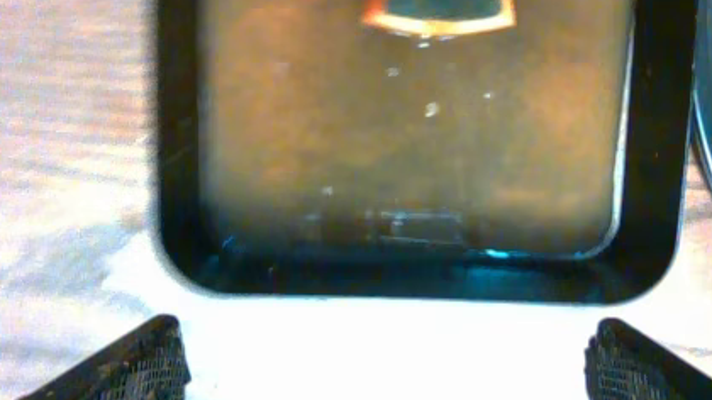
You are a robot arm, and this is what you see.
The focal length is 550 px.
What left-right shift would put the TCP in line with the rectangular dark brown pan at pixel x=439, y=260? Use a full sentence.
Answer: The sideways correction needed to align the end effector with the rectangular dark brown pan at pixel x=439, y=260 is 0.024 metres to the right.
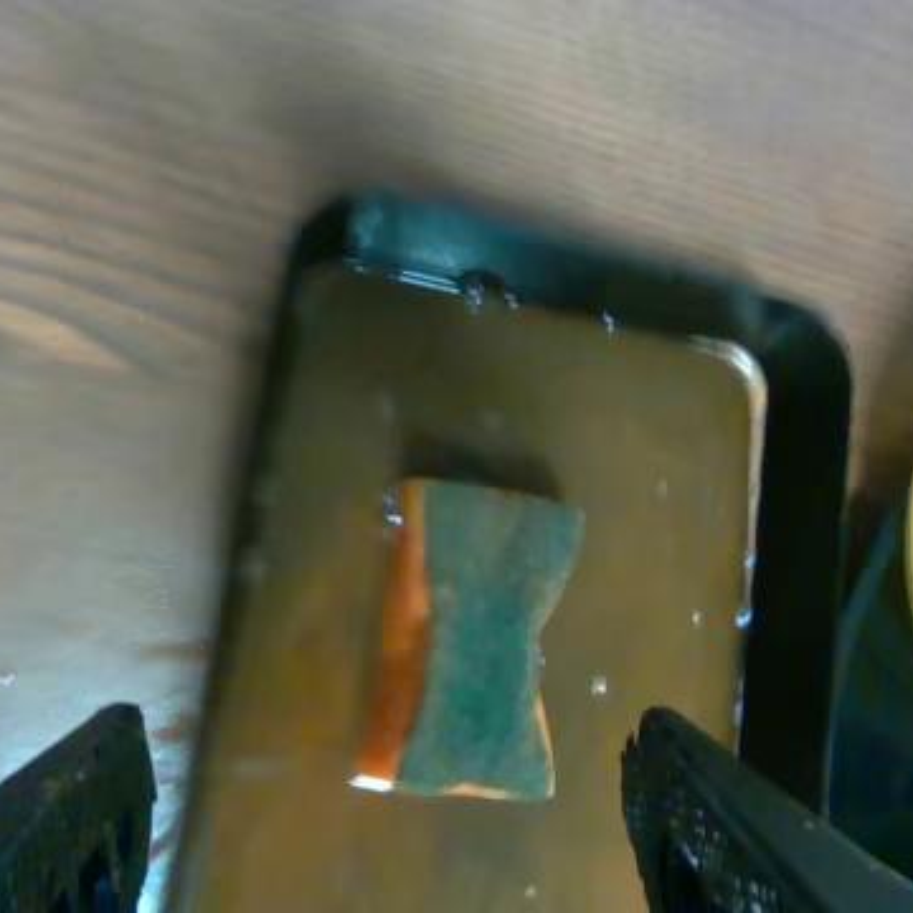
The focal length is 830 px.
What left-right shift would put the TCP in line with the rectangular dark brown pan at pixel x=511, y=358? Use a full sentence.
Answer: The sideways correction needed to align the end effector with the rectangular dark brown pan at pixel x=511, y=358 is 0.042 metres to the right.
